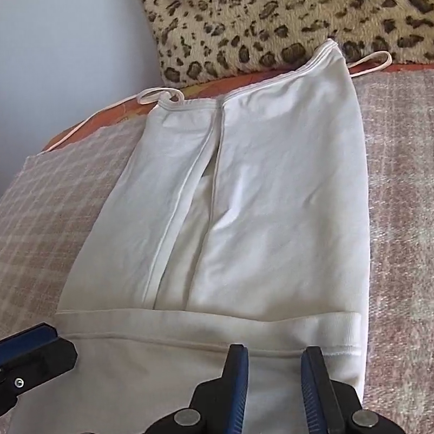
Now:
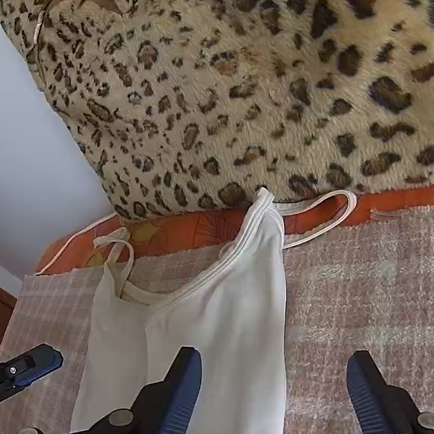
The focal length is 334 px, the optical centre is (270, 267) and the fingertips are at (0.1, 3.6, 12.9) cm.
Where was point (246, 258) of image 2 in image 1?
[318, 68]
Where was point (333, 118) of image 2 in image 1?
[383, 8]
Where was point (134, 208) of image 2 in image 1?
[189, 69]
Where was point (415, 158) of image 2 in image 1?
[433, 41]
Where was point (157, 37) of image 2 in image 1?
out of view
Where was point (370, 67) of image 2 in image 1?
out of view
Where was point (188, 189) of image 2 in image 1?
[254, 48]
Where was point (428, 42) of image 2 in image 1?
out of view
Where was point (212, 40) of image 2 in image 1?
out of view
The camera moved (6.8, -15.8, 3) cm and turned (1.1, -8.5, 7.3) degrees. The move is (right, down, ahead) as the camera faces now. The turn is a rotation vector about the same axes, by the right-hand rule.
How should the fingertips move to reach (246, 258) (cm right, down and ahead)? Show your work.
Match in image 1: (318, 68)
Lens distortion: too large to triangulate
Depth ≈ 20.0 cm
Right of the camera = (x − centre x) × depth / focal length = (246 − 270) × 20.0 / 334 = -1.4 cm
Down from the camera = (y − centre y) × depth / focal length = (258 − 267) × 20.0 / 334 = -0.5 cm
Offset = (right, down, depth) − fingertips = (-1.4, -0.5, 20.0) − (0.1, 3.6, 12.9) = (-1.5, -4.1, 7.1) cm
Is that point where the fingertips would close? no
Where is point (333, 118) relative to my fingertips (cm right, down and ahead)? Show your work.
Match in image 1: (383, 8)
Lens distortion: too large to triangulate
Depth ≈ 18.3 cm
Right of the camera ≈ 3.8 cm
Down from the camera ≈ -8.9 cm
Offset = (right, down, depth) − fingertips = (3.8, -8.9, 18.3) − (0.1, 3.6, 12.9) = (3.7, -12.5, 5.4) cm
Is that point where the fingertips would close? no
